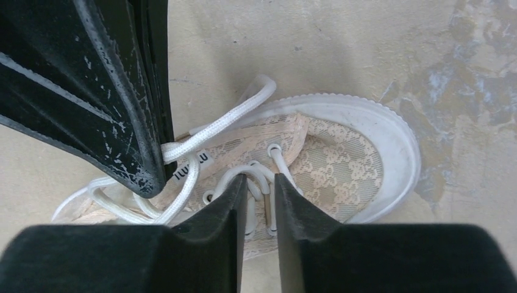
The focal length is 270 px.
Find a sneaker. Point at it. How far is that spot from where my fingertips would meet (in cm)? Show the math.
Where the fingertips would meet: pixel (260, 178), depth ≈ 15.0 cm
Sneaker: pixel (331, 140), depth ≈ 15.9 cm
Forward = object depth − fingertip depth = 15.9 − 15.0 = 0.9 cm
Right of the fingertips ≈ 4.2 cm
Down from the fingertips ≈ -2.2 cm
Straight-line distance = √(forward² + right² + down²) = √(0.9² + 4.2² + (-2.2)²) = 4.8 cm
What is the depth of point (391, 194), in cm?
15.4
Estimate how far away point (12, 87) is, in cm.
8.2
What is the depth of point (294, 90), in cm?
20.4
